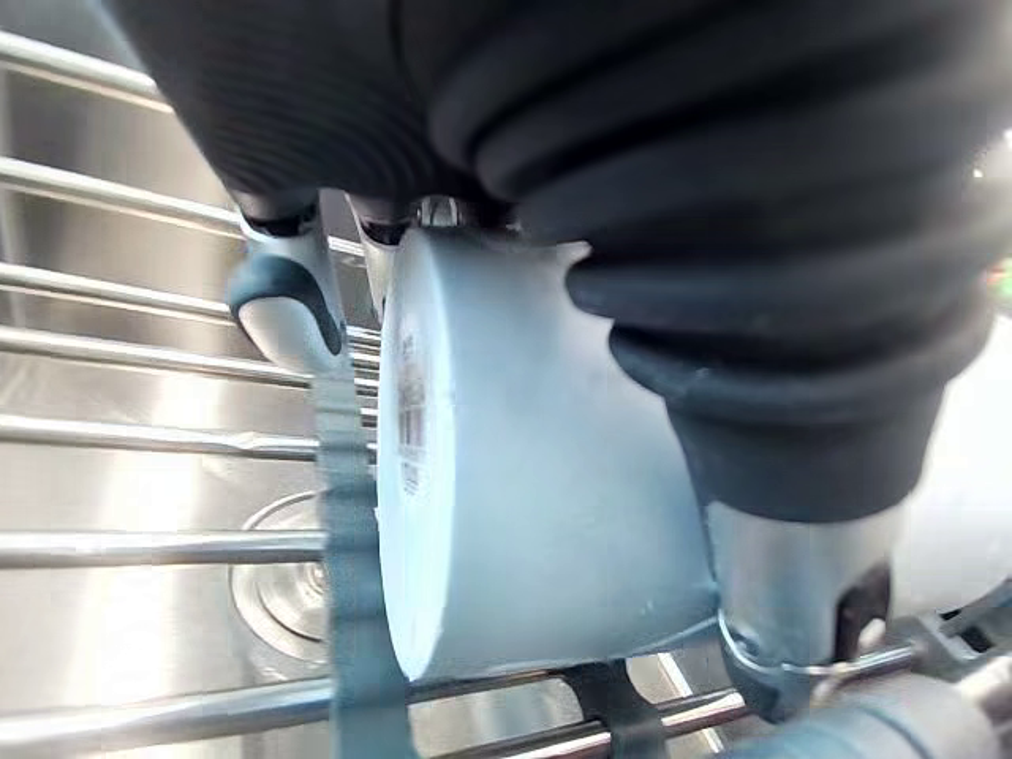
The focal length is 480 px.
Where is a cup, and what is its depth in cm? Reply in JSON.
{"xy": [522, 473], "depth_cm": 7.7}
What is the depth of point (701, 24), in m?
0.042
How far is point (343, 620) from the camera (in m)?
0.113
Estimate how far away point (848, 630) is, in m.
0.078
